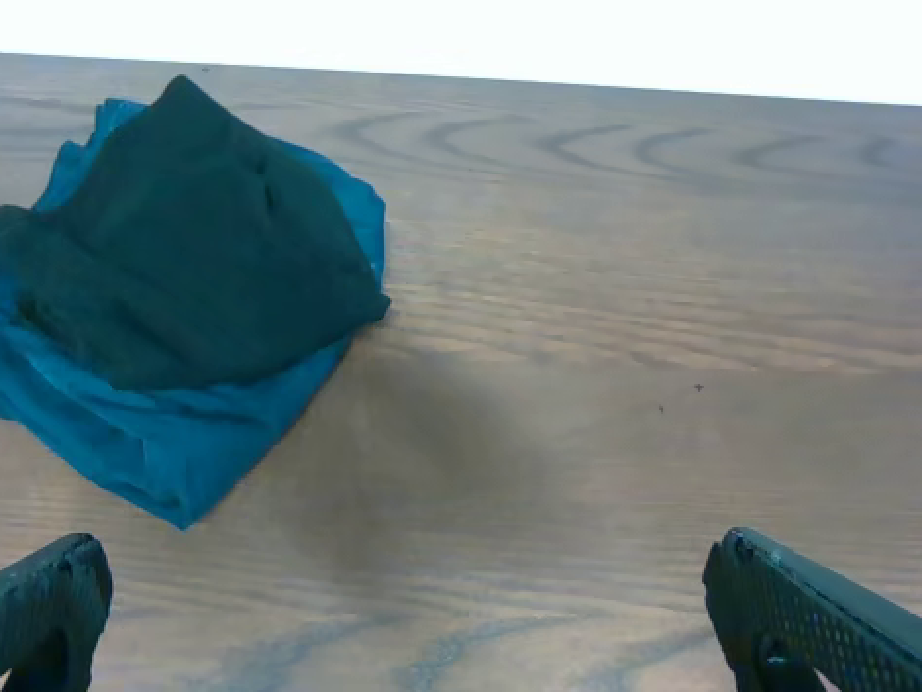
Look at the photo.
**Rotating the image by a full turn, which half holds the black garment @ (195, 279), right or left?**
left

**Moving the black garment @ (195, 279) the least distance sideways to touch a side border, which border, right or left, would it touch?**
left

